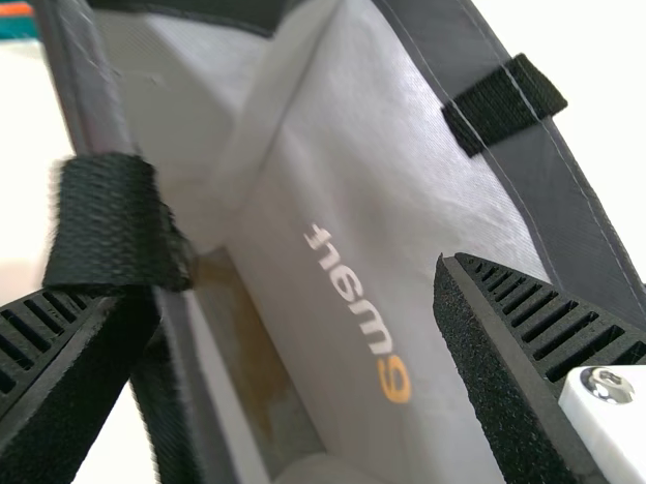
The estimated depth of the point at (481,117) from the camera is 0.170 m.
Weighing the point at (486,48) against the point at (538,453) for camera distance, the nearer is the point at (538,453).
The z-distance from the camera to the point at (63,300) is 0.089 m.
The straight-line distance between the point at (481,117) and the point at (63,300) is 0.162 m.
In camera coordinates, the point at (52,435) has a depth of 0.068 m.
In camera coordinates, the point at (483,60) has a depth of 0.159 m.
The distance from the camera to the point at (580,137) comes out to 0.415 m.
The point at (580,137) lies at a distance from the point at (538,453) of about 0.447 m.
